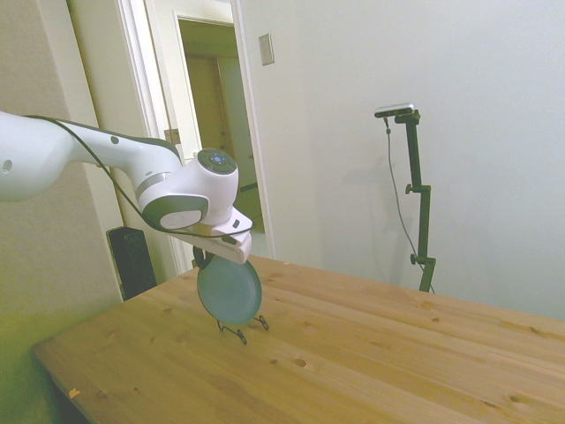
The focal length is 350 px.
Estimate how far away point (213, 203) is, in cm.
62.2
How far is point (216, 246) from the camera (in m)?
0.747
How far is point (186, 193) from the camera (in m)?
0.581
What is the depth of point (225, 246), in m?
0.742
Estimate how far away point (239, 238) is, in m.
0.695
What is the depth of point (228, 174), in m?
0.594
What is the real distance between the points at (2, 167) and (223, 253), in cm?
43.3
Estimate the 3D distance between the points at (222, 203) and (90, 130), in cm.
23.7
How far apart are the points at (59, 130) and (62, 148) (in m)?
0.038
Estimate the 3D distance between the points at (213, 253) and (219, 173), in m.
0.260
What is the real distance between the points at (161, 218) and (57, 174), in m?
0.162
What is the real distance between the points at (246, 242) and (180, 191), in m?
0.203
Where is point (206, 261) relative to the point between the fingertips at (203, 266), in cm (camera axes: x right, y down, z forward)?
1.5, -1.9, -4.0
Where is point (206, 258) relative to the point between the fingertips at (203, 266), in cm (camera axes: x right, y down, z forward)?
1.7, -2.6, -4.8
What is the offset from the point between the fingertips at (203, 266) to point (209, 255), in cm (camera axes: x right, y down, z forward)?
2.7, -3.3, -5.9
